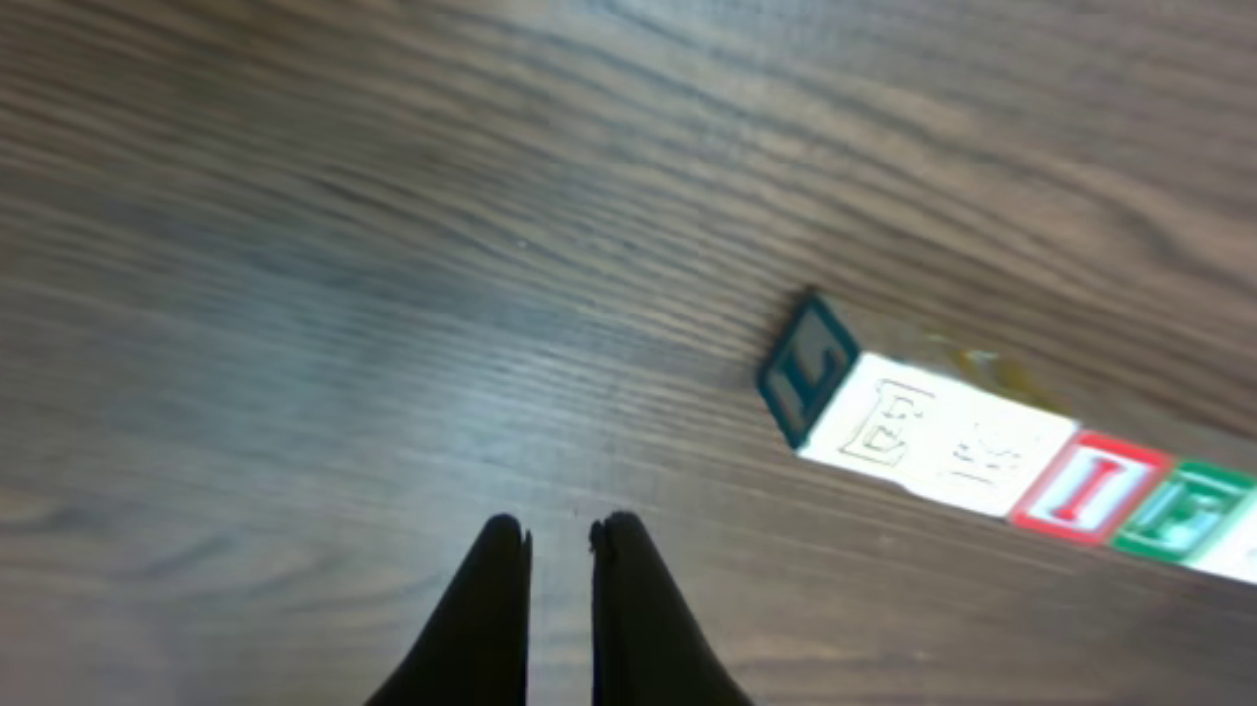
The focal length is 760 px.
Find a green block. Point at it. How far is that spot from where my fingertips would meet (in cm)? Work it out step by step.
Where the fingertips would meet: at (545, 555), depth ≈ 9.5 cm
Green block: at (1181, 520), depth ≈ 18.9 cm
Forward = object depth − fingertip depth = 18.9 − 9.5 = 9.4 cm
Right of the fingertips ≈ 15.9 cm
Down from the fingertips ≈ 2.5 cm
Distance = √(forward² + right² + down²) = √(9.4² + 15.9² + 2.5²) = 18.6 cm
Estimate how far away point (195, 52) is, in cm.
14.9
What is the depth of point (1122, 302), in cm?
19.5
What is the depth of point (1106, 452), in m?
0.177
